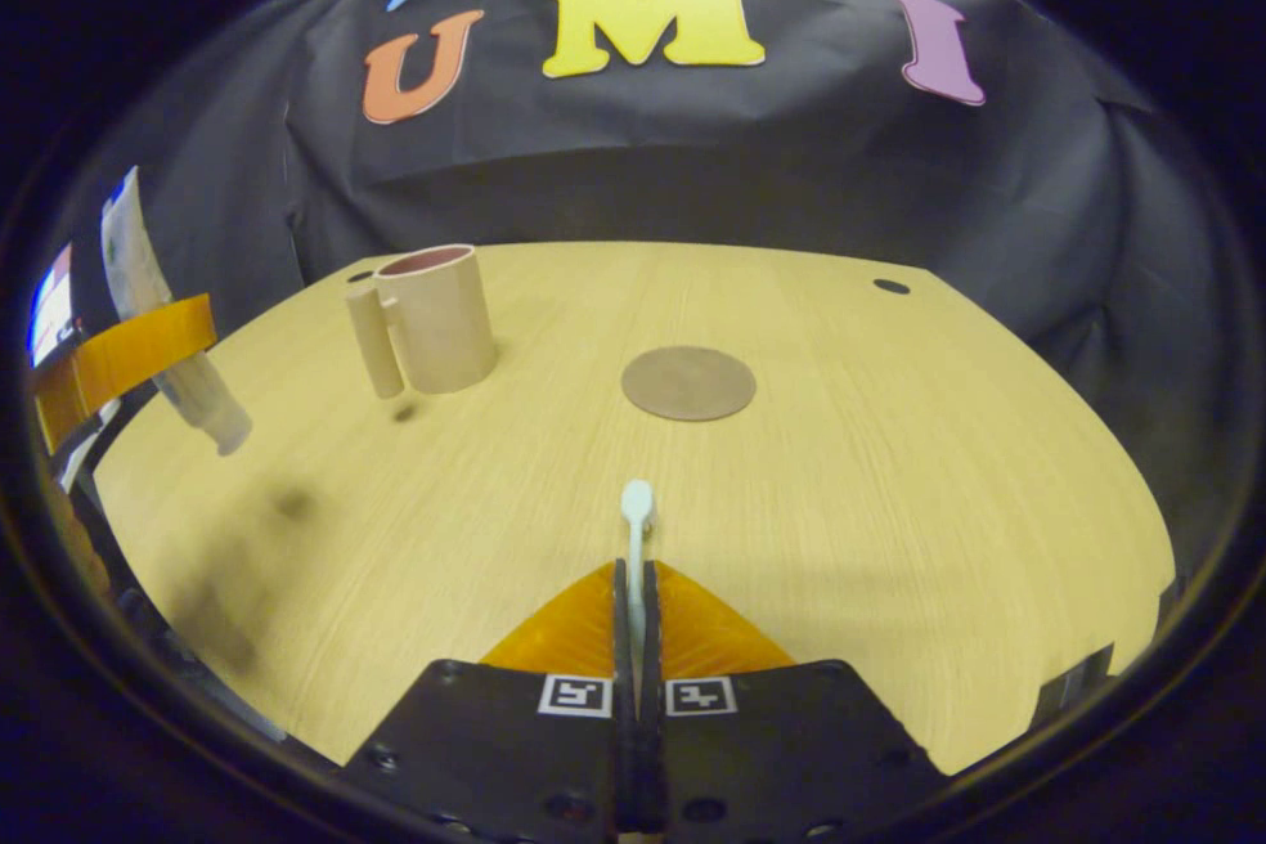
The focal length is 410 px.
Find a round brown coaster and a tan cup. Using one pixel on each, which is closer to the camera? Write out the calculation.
Round brown coaster: at (685, 382), depth ≈ 29.1 cm
Tan cup: at (422, 301), depth ≈ 24.5 cm
Compare the depths: 24.5 < 29.1
Answer: tan cup
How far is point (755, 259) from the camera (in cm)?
53.5
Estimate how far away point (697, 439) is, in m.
0.240
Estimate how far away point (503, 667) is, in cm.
7.3
